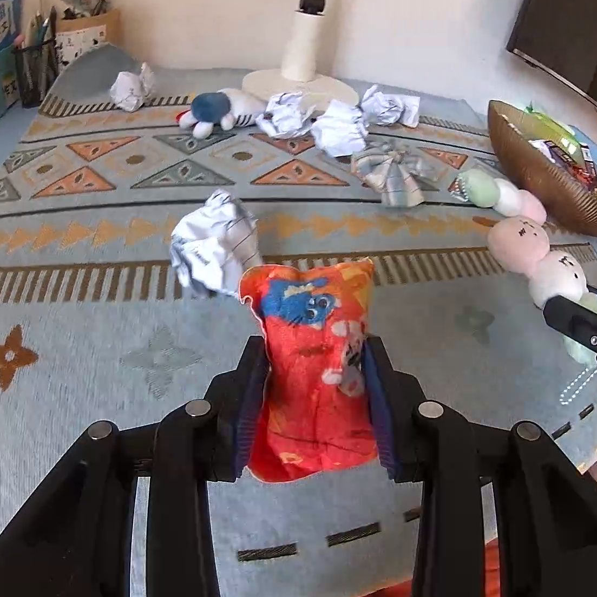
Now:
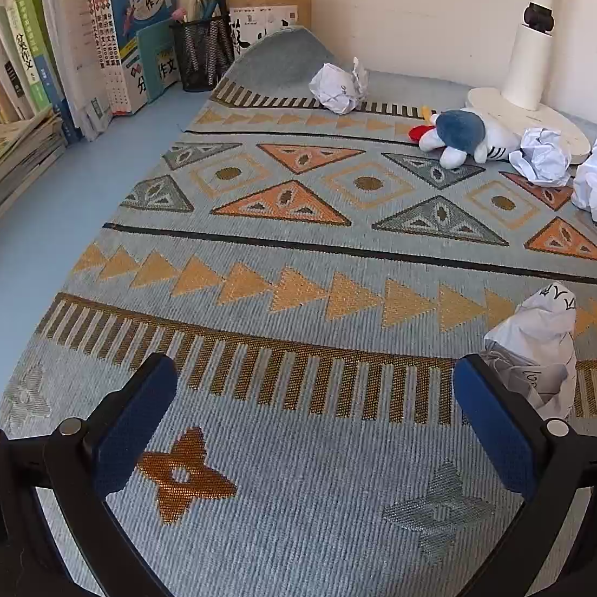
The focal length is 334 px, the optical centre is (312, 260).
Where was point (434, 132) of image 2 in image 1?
[190, 112]
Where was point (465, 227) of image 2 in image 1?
[200, 177]
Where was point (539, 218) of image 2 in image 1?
[274, 162]
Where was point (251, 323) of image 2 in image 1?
[49, 258]
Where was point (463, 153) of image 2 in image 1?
[209, 124]
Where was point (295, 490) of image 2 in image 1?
[69, 350]
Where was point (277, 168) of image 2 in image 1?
[76, 159]
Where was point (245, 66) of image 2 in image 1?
[64, 82]
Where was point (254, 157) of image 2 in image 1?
[63, 154]
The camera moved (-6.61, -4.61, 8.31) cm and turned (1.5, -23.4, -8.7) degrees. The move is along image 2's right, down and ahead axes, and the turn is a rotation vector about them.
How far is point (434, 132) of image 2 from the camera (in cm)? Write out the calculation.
In image 1: (190, 112)
Lens distortion: too large to triangulate
Estimated depth ~ 22.7 cm
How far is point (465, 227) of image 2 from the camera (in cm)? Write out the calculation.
In image 1: (200, 177)
Lens distortion: too large to triangulate
Estimated depth ~ 19.1 cm
